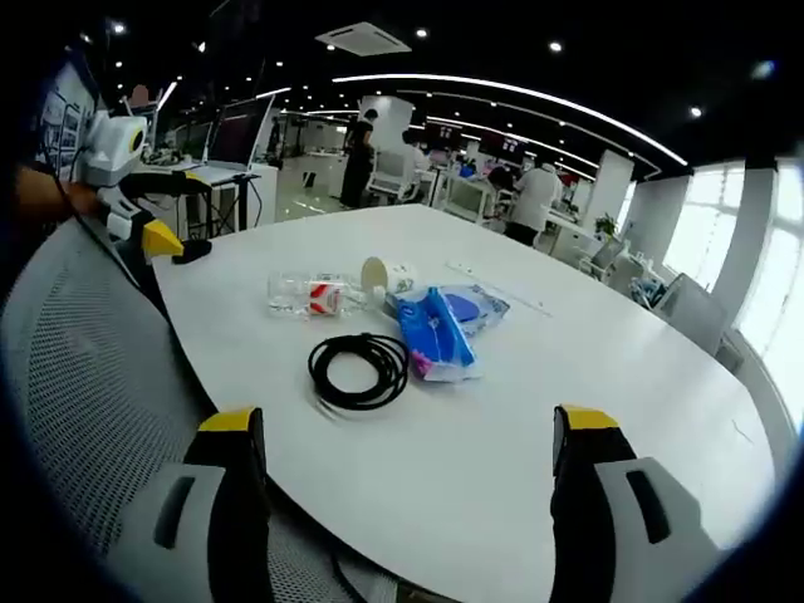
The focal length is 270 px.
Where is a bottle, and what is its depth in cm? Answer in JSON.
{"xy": [303, 294], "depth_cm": 35.4}
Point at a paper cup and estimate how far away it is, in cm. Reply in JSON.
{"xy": [390, 275], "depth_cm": 41.9}
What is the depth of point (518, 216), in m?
2.518
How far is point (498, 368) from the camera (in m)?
0.362
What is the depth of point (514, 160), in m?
2.841
